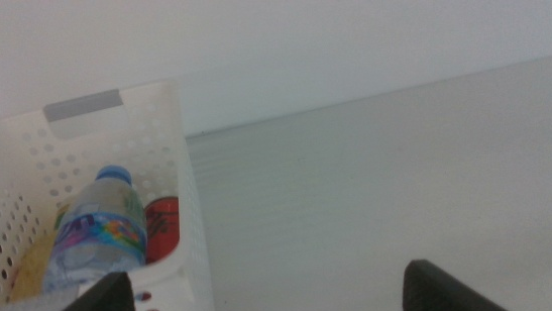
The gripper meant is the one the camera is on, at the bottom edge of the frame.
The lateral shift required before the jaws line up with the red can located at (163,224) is 8.8 centimeters left.
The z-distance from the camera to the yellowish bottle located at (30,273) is 41.5 centimeters.
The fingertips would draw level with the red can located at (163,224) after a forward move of 27.2 centimeters.
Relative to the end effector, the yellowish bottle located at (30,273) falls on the left.
